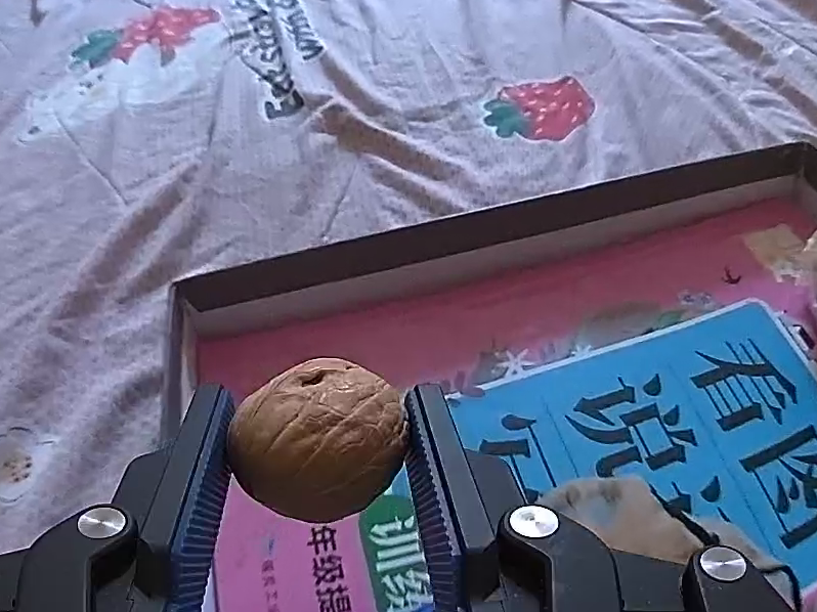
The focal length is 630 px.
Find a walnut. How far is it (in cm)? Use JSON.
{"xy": [317, 436], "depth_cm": 10.2}
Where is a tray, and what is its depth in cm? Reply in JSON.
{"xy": [499, 220], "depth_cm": 24.0}
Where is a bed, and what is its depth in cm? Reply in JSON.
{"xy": [231, 110], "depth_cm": 35.9}
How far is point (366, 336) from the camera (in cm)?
23.3
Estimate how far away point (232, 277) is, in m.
0.23
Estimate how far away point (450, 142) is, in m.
0.32
